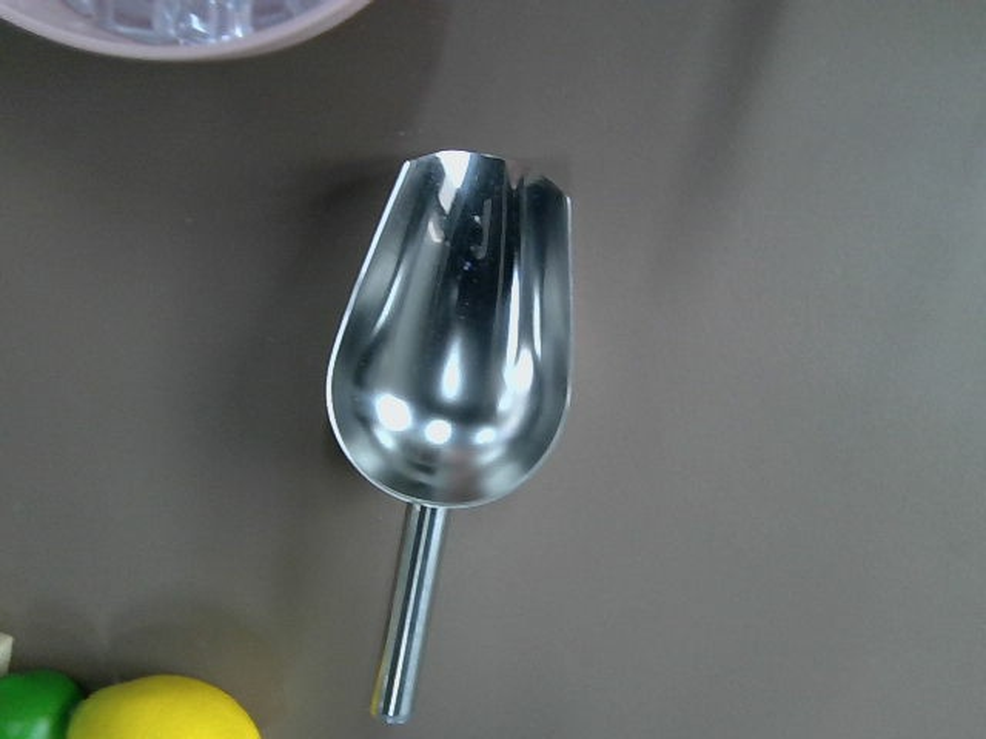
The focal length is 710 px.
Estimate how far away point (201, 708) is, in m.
0.32
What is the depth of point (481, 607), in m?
0.35
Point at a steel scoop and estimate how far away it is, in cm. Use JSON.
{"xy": [450, 365], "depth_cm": 30.1}
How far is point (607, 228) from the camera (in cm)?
31.5
